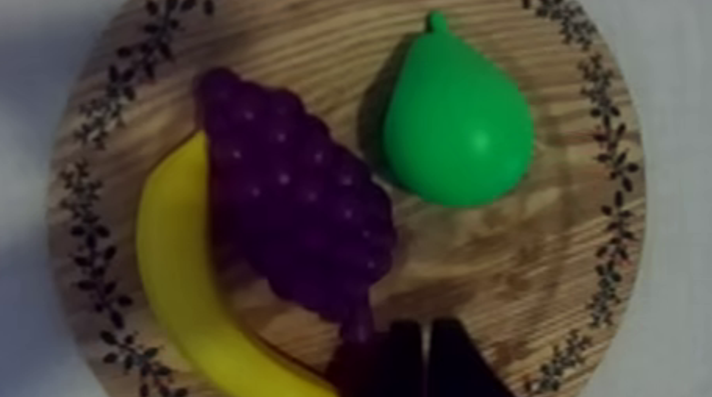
Estimate the distance from the camera to the spot at pixel column 185, row 308.
Answer:
26.0 centimeters
Is the spot at pixel column 205, row 124 in excess of 10 centimeters from the lens?
Answer:
yes
How much distance separates the camera from the spot at pixel column 287, row 111?
Answer:
26.1 centimeters
